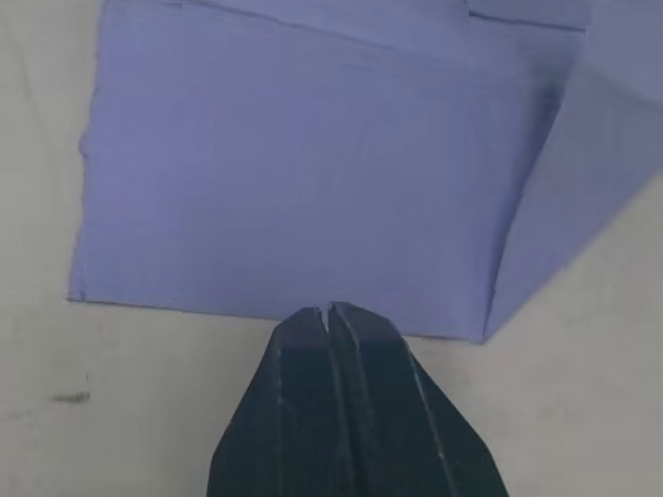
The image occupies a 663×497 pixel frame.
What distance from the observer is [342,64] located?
12.4 centimetres

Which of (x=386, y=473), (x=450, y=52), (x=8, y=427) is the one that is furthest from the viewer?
(x=450, y=52)

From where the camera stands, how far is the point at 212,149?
0.110m

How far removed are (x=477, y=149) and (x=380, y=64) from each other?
27 millimetres

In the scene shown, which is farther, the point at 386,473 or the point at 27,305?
the point at 27,305

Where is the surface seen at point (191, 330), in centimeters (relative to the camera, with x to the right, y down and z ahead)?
(-2.5, 1.5, 10.2)

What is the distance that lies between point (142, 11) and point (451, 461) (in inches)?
3.98

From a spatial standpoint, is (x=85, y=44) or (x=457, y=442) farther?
(x=85, y=44)

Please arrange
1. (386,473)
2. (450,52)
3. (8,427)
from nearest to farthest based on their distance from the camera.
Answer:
(386,473)
(8,427)
(450,52)

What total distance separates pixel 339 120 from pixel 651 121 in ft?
0.257

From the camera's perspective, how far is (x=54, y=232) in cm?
10.1

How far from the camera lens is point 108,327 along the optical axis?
0.100m

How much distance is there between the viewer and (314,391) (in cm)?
6.7

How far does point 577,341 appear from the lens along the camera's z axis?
123 millimetres

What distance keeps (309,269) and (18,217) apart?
54mm

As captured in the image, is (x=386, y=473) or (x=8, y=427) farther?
(x=8, y=427)

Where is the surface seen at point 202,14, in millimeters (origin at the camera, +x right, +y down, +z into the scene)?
(-26, -48, 118)

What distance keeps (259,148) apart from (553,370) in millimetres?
73

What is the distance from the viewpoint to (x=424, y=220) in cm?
11.9

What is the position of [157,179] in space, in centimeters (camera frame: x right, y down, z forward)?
(-3.2, -1.3, 10.6)

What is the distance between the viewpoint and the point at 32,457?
93 mm

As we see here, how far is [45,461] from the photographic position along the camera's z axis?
0.093 meters
